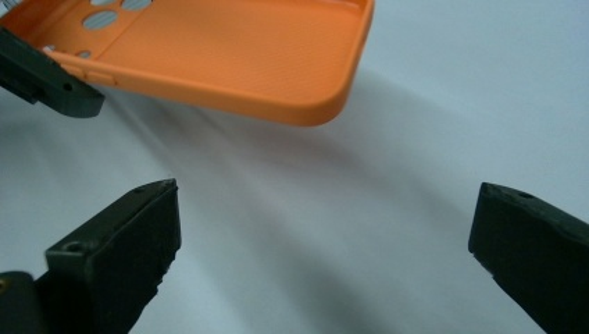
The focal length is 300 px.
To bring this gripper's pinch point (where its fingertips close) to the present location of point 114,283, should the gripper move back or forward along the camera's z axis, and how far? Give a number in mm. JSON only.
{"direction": "back", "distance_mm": 55}

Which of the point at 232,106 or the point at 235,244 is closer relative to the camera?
the point at 232,106

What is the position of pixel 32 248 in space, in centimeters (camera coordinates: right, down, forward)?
(-15.1, 4.7, 17.3)

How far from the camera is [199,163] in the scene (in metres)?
0.186

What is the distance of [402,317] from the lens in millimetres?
125

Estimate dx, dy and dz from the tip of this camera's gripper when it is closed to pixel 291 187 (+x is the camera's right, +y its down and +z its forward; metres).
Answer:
(-0.011, 0.002, 0.054)

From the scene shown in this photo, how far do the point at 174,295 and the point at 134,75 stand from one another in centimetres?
10.2

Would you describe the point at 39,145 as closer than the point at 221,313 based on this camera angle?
No

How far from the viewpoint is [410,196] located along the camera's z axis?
0.152 m

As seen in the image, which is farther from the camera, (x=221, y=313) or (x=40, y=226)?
(x=40, y=226)

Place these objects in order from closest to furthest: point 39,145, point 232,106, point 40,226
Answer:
point 232,106
point 40,226
point 39,145

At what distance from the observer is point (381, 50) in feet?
0.701

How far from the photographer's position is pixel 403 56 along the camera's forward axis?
207 millimetres

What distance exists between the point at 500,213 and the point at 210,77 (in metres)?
0.106

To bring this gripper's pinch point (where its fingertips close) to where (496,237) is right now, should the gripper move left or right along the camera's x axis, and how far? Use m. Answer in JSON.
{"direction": "right", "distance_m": 0.044}

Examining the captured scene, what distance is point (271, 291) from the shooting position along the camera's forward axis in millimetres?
139

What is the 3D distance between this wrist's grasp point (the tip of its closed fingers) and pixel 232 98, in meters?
0.045

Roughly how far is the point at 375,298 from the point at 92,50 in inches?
6.60

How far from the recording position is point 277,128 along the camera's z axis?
190 mm

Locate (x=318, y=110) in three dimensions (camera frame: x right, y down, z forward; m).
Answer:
(0.008, -0.018, 0.095)

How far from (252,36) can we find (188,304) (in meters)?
0.126

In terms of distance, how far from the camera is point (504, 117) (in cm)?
16.8

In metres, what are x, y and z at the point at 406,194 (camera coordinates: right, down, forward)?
(0.057, 0.013, 0.154)

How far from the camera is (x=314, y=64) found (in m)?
0.116

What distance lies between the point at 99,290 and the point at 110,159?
0.173 meters

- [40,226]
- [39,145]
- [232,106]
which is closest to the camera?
[232,106]
